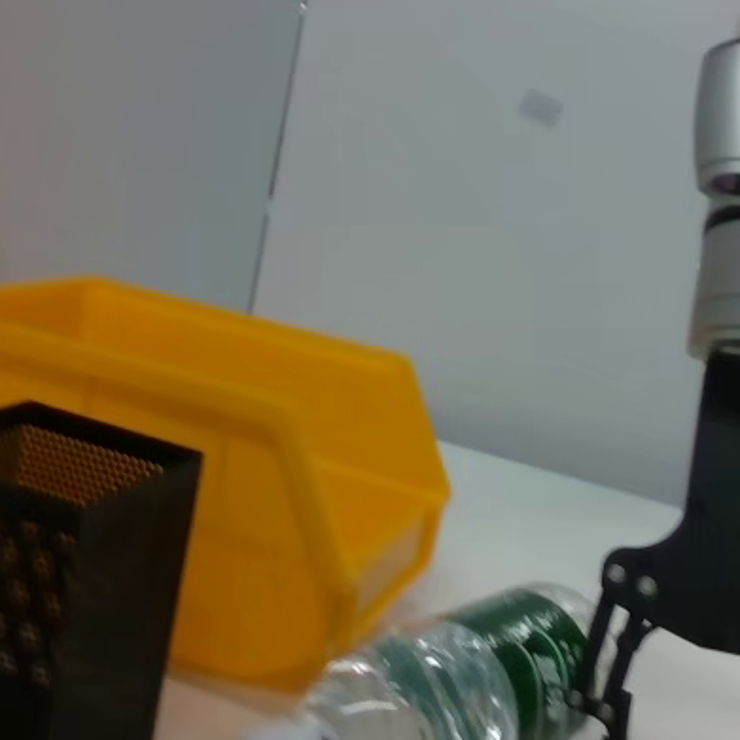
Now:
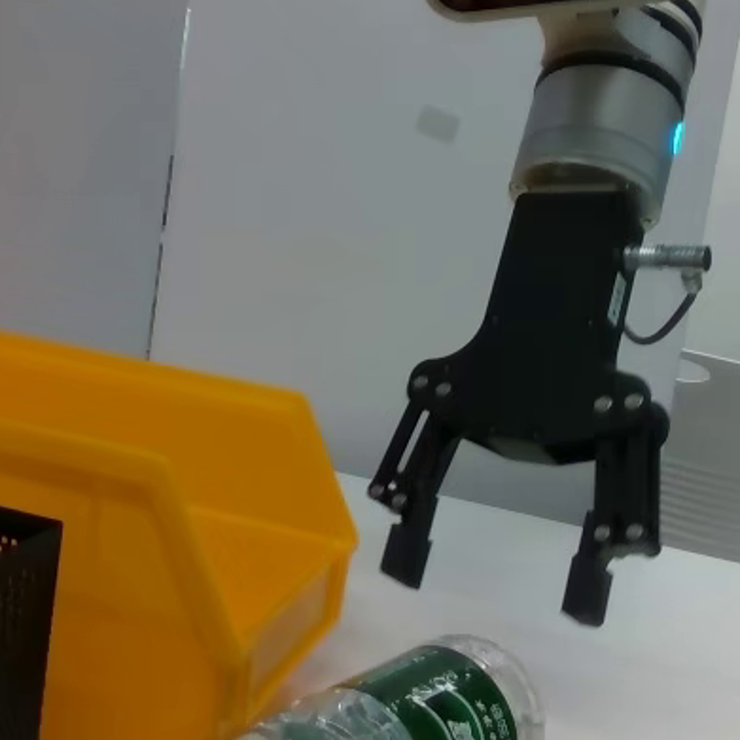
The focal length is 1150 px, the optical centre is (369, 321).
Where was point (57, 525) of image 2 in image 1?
[199, 456]
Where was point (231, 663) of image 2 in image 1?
[340, 591]
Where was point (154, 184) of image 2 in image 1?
[264, 152]
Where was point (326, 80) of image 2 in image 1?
[433, 59]
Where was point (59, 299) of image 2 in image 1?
[174, 258]
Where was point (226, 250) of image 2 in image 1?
[328, 219]
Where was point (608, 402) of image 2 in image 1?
moved
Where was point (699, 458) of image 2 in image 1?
out of view
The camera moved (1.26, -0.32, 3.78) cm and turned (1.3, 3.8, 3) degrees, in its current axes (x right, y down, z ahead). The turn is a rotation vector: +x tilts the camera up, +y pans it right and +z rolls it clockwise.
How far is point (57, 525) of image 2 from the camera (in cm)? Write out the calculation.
Same point in image 1: (199, 456)
Lens distortion: small
Corrected for the turn = (199, 456) rotated by (-1.3, -3.8, -3) degrees = (128, 495)
Parallax in x = 128 - 57 = 71 px
Pixels from centre = 128 - 369 = -241 px
Depth = (focal length · move right - pixels from centre · move ahead) / parallax = (1150 · 1.26 - (-241) · 3.78) / 71 = (1449 - (-910.98)) / 71 = 2359.98 / 71 = 33.2 cm
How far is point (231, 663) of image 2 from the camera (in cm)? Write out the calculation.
Same point in image 1: (340, 591)
Lens distortion: small
Corrected for the turn = (340, 591) rotated by (-1.3, -3.8, -3) degrees = (278, 623)
Parallax in x = 278 - 231 = 47 px
Pixels from centre = 278 - 369 = -91 px
Depth = (focal length · move right - pixels from centre · move ahead) / parallax = (1150 · 1.26 - (-91) · 3.78) / 47 = (1449 - (-343.98)) / 47 = 1792.98 / 47 = 38.1 cm
